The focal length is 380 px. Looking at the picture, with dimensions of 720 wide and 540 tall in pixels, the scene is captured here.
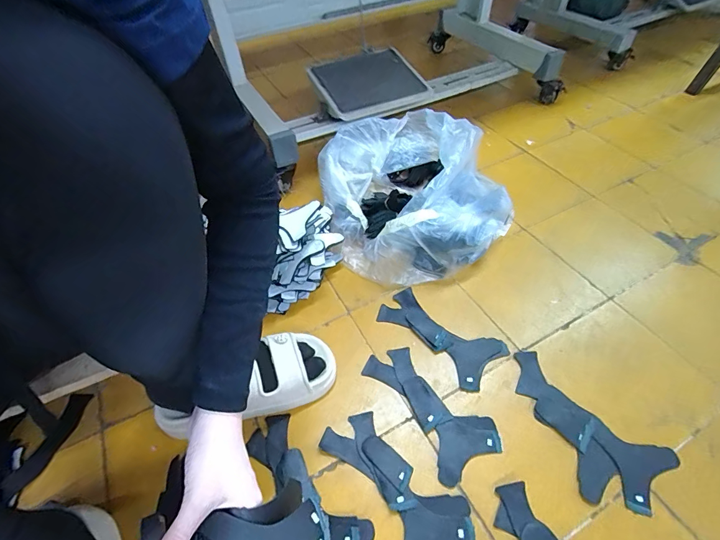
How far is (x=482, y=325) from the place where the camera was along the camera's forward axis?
1.997 feet

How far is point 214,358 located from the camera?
0.337 m

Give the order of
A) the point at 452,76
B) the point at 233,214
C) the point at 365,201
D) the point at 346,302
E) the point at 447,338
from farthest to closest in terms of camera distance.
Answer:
the point at 452,76 > the point at 365,201 > the point at 346,302 > the point at 447,338 > the point at 233,214

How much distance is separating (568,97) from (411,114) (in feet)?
1.479

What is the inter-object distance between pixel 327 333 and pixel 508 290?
31.6cm

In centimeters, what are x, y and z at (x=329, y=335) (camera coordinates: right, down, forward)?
(-5.1, 10.8, 62.0)

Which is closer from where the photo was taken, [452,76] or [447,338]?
[447,338]

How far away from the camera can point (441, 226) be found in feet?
2.026

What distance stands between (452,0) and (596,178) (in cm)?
67.0

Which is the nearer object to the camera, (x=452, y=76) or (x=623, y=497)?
(x=623, y=497)

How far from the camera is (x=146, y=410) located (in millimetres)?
543

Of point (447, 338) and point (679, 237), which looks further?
point (679, 237)

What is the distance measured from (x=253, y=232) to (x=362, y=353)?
1.014 ft

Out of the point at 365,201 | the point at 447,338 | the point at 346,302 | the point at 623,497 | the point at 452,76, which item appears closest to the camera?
the point at 623,497

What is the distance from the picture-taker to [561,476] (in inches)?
18.46

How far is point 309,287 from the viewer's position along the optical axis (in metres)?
0.651

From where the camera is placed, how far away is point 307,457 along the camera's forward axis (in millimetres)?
499

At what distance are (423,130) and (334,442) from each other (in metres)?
0.626

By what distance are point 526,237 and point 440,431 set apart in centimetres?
40.7

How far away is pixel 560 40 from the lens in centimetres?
109.7

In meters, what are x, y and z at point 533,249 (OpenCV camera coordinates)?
(0.319, -0.038, 0.694)

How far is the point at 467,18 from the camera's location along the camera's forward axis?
1.047 m

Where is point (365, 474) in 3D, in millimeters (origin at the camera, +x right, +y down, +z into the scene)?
(8, 263, 484)
